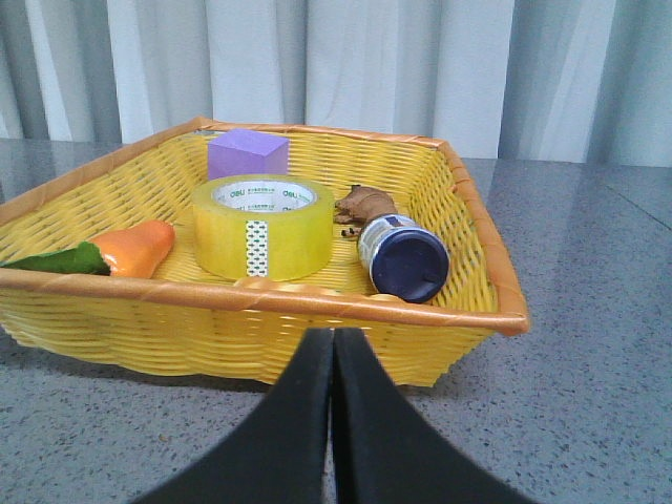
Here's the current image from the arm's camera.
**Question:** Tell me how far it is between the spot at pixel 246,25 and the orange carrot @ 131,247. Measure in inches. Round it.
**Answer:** 18 inches

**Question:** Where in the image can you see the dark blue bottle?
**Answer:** 404,264

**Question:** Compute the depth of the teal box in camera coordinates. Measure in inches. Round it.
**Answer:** not in the image

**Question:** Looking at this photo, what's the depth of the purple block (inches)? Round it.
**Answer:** 19 inches

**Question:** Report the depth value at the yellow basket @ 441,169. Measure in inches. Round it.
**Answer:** 20 inches

